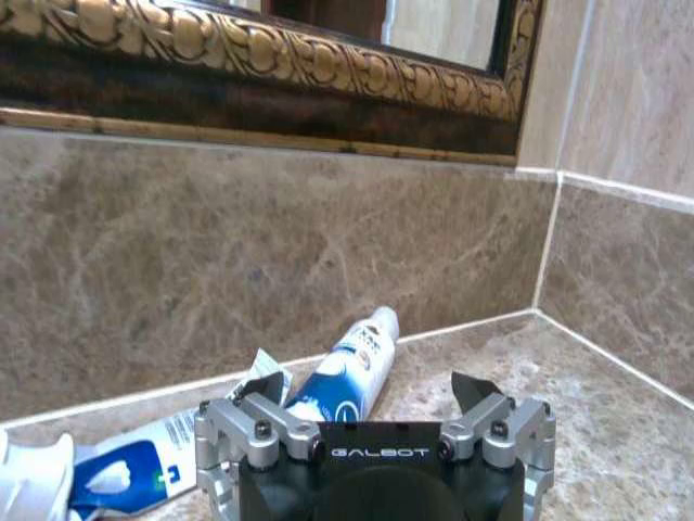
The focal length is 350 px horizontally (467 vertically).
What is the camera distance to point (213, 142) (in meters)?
0.216

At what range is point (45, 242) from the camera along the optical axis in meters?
0.187

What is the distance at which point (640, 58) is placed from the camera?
33.0 centimetres

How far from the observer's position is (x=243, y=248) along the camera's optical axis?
9.38 inches

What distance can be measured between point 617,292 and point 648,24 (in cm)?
18.7

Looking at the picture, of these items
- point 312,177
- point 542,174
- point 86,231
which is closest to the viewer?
point 86,231

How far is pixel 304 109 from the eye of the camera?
232mm

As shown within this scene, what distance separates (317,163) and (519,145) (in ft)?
0.710

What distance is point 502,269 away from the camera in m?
0.372

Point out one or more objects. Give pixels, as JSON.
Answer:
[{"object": "blue-and-white tube", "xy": [354, 375]}]

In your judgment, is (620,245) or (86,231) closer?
(86,231)

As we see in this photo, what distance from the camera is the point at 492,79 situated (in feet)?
0.957

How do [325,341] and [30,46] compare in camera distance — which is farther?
[325,341]

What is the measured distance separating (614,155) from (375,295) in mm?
269

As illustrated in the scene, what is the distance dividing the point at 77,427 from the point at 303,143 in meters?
0.188

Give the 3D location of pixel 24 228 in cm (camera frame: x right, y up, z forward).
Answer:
(-16.9, 1.5, 18.2)

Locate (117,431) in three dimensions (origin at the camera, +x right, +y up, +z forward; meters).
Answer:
(-0.135, -0.072, 0.205)

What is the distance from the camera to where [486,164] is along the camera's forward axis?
0.331 metres
